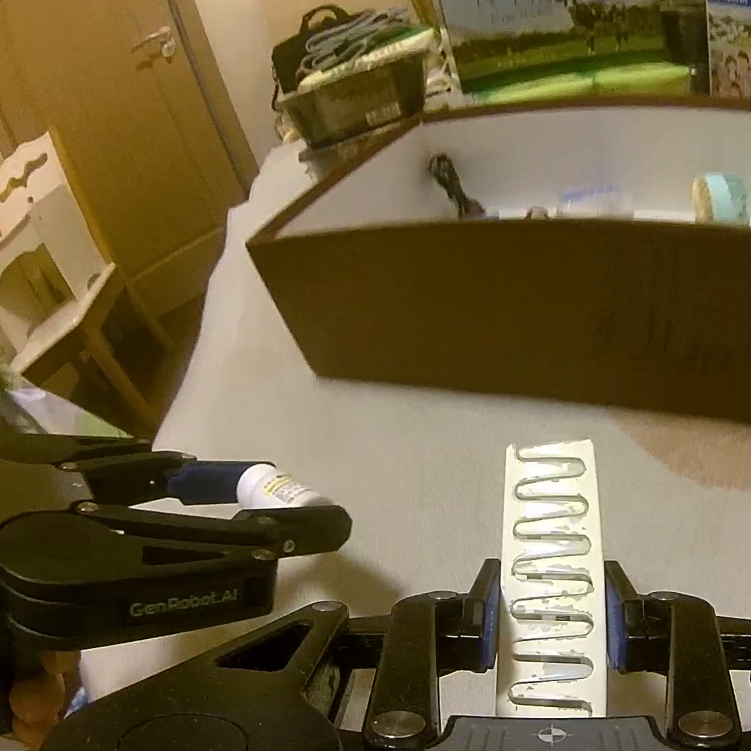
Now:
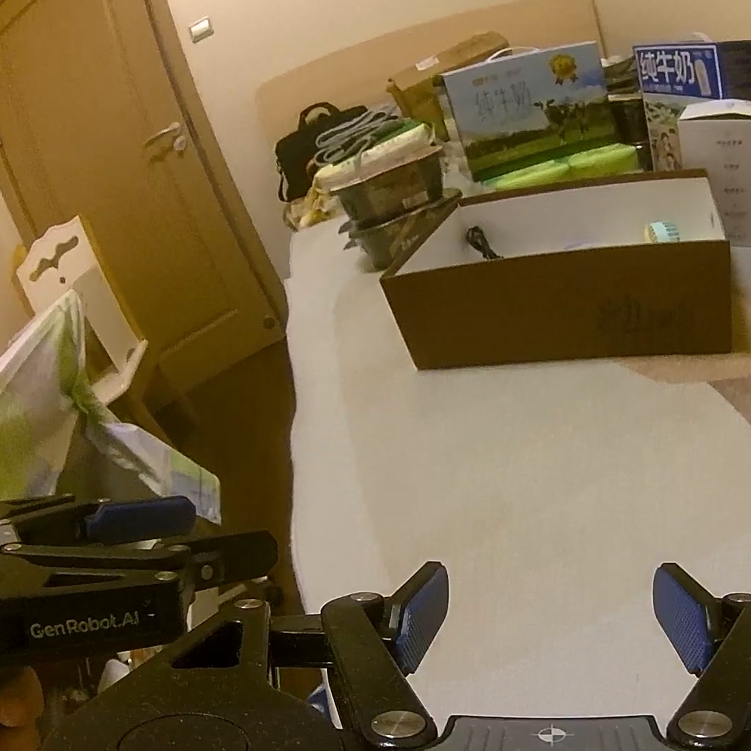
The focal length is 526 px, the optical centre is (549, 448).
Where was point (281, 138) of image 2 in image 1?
[278, 43]
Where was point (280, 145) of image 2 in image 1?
[276, 50]
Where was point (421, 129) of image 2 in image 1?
[429, 34]
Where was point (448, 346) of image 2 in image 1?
[353, 347]
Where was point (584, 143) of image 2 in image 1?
[619, 56]
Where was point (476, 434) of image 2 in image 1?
[361, 525]
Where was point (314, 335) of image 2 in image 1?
[230, 291]
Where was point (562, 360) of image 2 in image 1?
[526, 396]
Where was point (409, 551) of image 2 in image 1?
hidden
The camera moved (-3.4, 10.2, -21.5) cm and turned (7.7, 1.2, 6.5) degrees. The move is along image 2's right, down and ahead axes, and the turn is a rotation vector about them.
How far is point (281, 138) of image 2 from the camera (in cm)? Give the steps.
Same point in image 1: (278, 43)
Lens distortion: too large to triangulate
Depth by eye ≈ 144.6 cm
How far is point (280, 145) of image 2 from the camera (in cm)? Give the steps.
Same point in image 1: (276, 50)
Lens distortion: too large to triangulate
Depth by eye ≈ 141.4 cm
